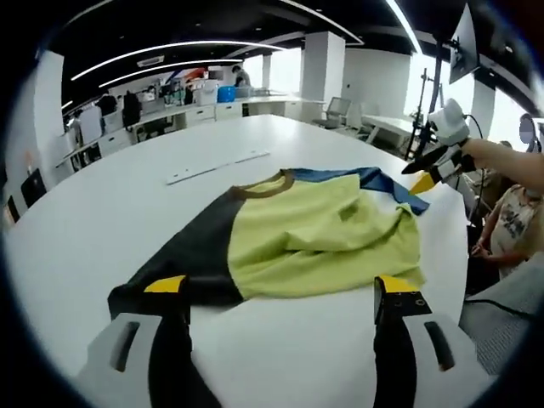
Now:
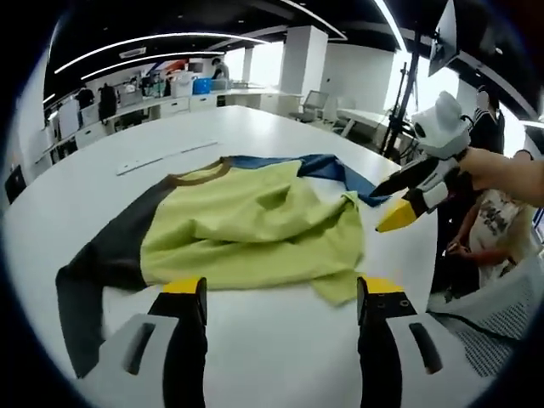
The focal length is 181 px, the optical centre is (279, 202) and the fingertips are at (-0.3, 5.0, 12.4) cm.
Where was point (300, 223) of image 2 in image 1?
[375, 232]
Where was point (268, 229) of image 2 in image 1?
[353, 239]
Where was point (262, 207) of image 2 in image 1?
[340, 219]
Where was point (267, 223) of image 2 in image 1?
[352, 234]
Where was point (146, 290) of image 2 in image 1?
[244, 305]
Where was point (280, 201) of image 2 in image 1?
[351, 213]
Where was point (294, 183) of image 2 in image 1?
[361, 196]
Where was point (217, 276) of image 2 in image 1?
[315, 283]
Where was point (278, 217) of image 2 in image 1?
[357, 227]
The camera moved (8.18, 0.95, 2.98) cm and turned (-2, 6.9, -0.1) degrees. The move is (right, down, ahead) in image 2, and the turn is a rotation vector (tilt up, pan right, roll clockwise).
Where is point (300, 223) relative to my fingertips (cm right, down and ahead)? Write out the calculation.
Same point in image 1: (375, 232)
Lens distortion: too large to triangulate
Depth ≈ 20.8 cm
Right of the camera = (x − centre x) × depth / focal length = (300 − 279) × 20.8 / 181 = 2.4 cm
Down from the camera = (y − centre y) × depth / focal length = (223 − 202) × 20.8 / 181 = 2.4 cm
From the fingertips = (right, down, depth) − fingertips = (2.4, 2.4, 20.8) − (-0.3, 5.0, 12.4) = (2.7, -2.6, 8.4) cm
Between the fingers? no
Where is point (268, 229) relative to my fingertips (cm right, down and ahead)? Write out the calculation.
Same point in image 1: (353, 239)
Lens distortion: too large to triangulate
Depth ≈ 20.1 cm
Right of the camera = (x − centre x) × depth / focal length = (268 − 279) × 20.1 / 181 = -1.2 cm
Down from the camera = (y − centre y) × depth / focal length = (229 − 202) × 20.1 / 181 = 3.0 cm
From the fingertips = (right, down, depth) − fingertips = (-1.2, 3.0, 20.1) − (-0.3, 5.0, 12.4) = (-0.9, -2.0, 7.7) cm
Between the fingers? no
